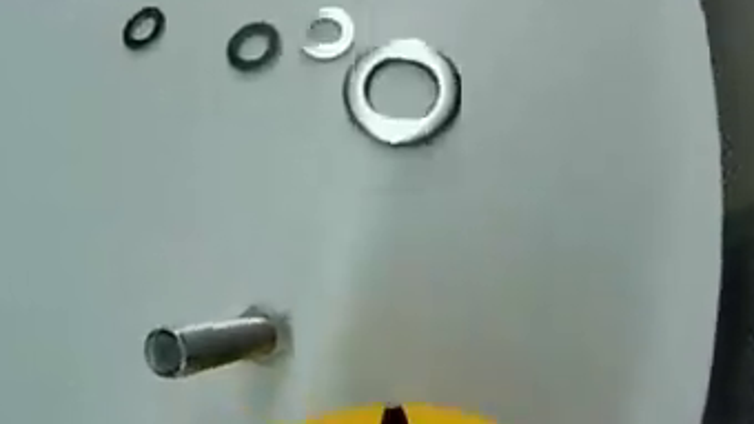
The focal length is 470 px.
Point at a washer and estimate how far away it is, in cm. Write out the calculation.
Pixel: (391, 132)
Endpoints: (354, 117), (455, 67)
Size in pixels = √((455 - 354)² + (117 - 67)²) = 113 px
Actual size ≈ 3.7 cm
Distance = focal length × actual size / size in pixels = 470 × 3.7 / 113 = 15.4 cm
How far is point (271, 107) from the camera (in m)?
0.15
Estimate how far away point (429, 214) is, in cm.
13.7
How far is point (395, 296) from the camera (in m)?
0.13
